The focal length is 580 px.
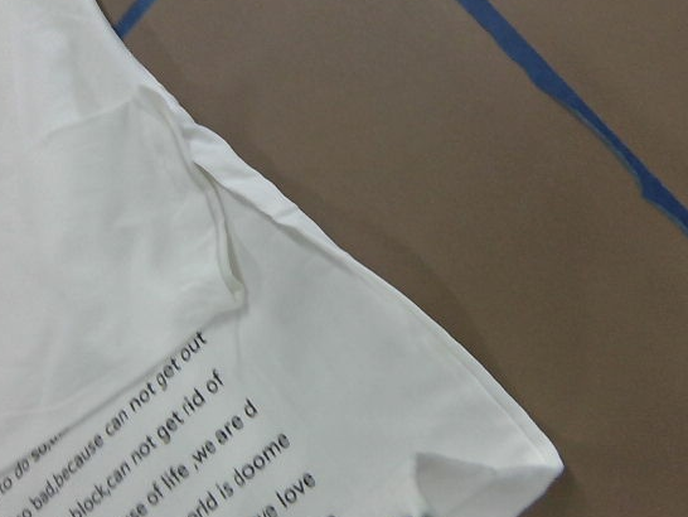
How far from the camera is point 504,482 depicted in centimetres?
25.7

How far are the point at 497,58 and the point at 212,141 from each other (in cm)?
15.2

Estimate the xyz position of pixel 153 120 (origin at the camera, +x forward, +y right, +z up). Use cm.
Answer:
(32.6, -10.6, 7.7)

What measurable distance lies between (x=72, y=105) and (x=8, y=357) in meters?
0.150

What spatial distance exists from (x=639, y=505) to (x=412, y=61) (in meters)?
0.223

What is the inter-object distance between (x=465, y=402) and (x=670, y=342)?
0.091m

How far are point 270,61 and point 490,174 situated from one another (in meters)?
0.131

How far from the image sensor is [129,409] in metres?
0.317

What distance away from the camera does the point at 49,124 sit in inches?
13.64

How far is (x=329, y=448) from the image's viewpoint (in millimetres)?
283

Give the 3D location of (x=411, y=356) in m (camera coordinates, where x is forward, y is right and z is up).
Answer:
(0.273, 0.032, -0.046)

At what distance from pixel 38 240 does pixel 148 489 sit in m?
0.152

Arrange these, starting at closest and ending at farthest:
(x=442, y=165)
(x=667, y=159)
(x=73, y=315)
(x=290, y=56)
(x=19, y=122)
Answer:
(x=667, y=159) → (x=442, y=165) → (x=290, y=56) → (x=73, y=315) → (x=19, y=122)

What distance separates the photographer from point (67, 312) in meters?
0.330

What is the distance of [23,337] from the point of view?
0.341 meters

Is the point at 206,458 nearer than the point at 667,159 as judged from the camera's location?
No

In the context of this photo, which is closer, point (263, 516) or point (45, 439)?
point (263, 516)

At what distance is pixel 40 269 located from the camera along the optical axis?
13.32 inches

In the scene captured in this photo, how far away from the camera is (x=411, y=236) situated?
279 millimetres

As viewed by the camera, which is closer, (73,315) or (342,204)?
(342,204)

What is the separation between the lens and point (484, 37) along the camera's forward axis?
0.266 m

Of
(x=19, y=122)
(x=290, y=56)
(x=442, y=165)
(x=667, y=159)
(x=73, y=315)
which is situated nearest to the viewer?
(x=667, y=159)

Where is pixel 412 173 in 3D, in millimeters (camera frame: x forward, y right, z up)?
(279, 33, 41)
